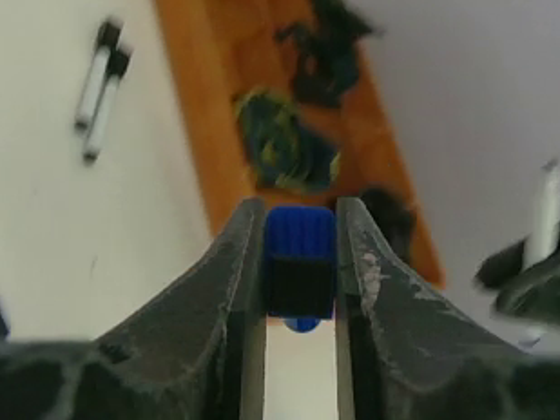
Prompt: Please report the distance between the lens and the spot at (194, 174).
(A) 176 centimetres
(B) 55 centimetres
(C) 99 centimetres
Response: (B)

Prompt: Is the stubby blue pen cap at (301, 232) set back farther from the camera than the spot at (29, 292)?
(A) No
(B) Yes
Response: (A)

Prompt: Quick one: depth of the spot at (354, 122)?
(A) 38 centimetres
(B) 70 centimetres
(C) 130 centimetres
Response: (B)

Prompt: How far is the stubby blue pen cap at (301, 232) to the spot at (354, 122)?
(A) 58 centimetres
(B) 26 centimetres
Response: (A)

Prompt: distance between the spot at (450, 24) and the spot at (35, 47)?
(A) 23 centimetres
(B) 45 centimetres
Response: (B)

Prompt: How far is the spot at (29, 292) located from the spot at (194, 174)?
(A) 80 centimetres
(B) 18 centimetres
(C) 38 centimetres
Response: (B)

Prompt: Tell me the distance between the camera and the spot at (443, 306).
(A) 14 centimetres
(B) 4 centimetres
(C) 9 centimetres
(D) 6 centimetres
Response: (C)

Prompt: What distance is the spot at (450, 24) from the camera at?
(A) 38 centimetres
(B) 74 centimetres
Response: (B)

